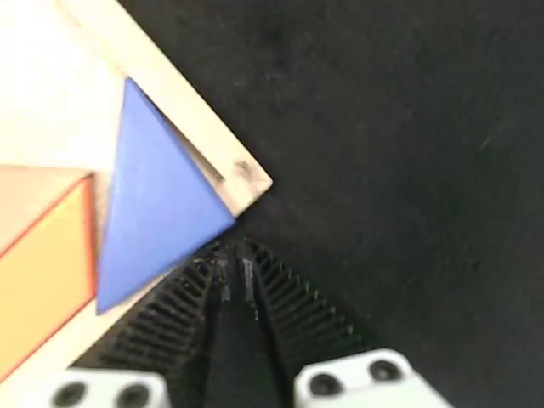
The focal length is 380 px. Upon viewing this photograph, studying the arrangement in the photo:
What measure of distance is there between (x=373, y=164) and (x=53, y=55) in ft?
0.337

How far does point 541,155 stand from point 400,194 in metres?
0.058

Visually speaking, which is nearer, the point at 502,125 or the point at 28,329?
the point at 28,329

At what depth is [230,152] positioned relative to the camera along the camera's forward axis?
0.387 ft

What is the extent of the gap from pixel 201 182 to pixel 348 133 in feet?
0.169

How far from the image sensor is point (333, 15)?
11.8 cm

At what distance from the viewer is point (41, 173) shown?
4.38 inches

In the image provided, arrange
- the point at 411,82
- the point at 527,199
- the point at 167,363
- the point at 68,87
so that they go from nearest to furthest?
the point at 167,363 → the point at 68,87 → the point at 411,82 → the point at 527,199

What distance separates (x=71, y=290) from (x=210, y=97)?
0.072 m

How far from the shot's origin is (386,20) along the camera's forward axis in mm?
122

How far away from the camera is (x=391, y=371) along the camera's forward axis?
7.9 centimetres

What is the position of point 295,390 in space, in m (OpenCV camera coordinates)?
(0.005, 0.037, 0.075)

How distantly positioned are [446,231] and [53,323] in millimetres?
139

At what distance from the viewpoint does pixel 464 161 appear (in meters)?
0.140

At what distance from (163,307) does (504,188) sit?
0.424 feet

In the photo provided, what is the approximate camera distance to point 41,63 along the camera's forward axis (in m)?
0.106

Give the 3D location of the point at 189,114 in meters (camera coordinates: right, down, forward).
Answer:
(-0.023, -0.025, 0.113)

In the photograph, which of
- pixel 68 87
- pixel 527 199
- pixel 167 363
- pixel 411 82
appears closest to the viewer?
pixel 167 363

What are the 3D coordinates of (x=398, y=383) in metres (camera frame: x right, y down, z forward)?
(0.025, 0.036, 0.075)

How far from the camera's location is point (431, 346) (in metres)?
0.159

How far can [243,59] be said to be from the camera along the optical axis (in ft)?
0.383

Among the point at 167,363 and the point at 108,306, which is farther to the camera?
the point at 108,306

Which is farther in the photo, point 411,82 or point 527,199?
point 527,199
